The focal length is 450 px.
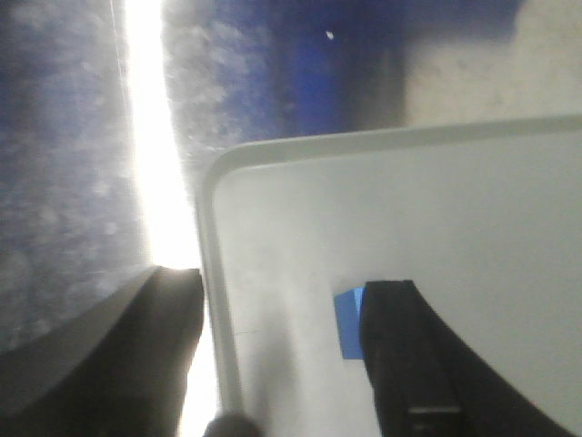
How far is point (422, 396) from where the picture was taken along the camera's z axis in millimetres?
74

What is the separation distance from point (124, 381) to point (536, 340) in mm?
292

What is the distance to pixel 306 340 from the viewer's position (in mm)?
258

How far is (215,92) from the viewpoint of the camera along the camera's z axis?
0.30 m

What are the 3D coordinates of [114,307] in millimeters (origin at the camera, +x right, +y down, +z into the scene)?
(-34, 22, 91)

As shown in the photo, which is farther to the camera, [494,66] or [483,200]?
[494,66]

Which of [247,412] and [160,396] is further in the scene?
[247,412]

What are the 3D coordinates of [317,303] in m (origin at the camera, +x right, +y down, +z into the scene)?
(0.020, 0.062, 0.266)

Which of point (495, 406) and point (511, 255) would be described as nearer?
point (495, 406)

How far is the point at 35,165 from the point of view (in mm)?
262

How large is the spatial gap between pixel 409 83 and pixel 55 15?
0.25 meters

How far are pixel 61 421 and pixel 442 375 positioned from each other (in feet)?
0.20

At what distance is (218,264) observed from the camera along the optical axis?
0.852 feet

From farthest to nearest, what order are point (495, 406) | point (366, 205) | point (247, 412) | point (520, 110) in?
point (520, 110)
point (366, 205)
point (247, 412)
point (495, 406)

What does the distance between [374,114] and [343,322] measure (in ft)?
0.49

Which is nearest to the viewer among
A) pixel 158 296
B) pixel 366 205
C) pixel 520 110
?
pixel 158 296

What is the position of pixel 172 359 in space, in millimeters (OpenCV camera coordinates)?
(-23, 33, 92)

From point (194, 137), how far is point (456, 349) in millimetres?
232

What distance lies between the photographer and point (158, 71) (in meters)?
0.30

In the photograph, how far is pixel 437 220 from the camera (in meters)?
0.30

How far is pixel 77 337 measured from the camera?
77 millimetres

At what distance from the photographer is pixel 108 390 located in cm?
7.5
